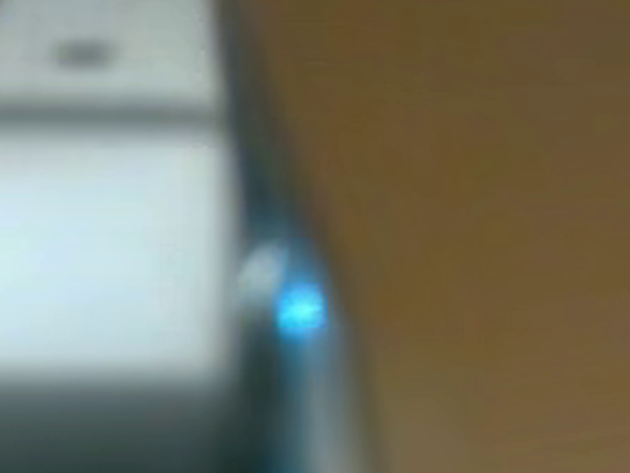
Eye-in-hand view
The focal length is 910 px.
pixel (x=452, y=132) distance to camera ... 88.4 centimetres
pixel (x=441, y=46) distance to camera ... 87.6 centimetres
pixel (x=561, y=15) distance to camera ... 88.0 centimetres
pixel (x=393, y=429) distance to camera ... 92.2 centimetres
